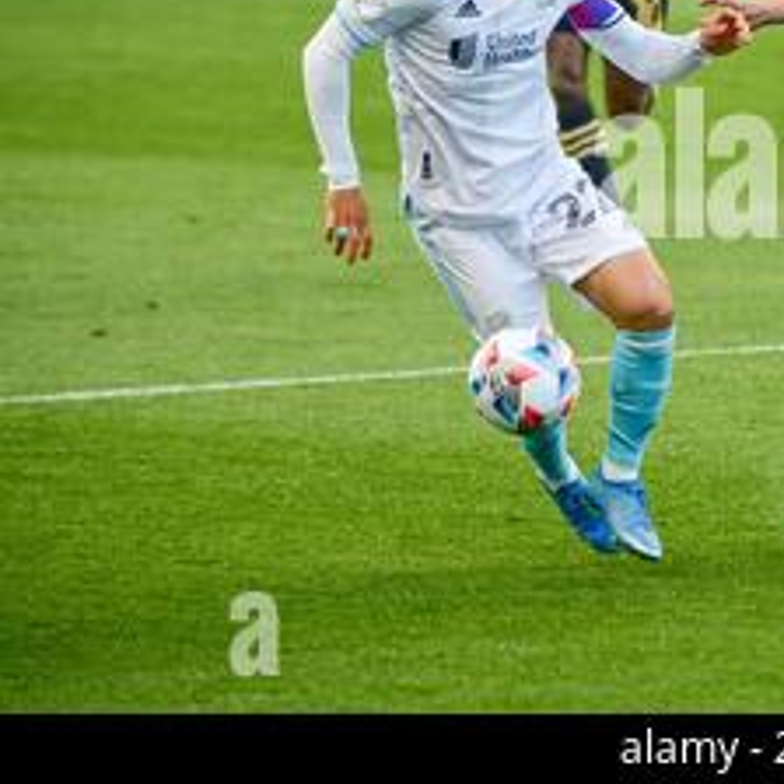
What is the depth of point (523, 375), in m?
17.203
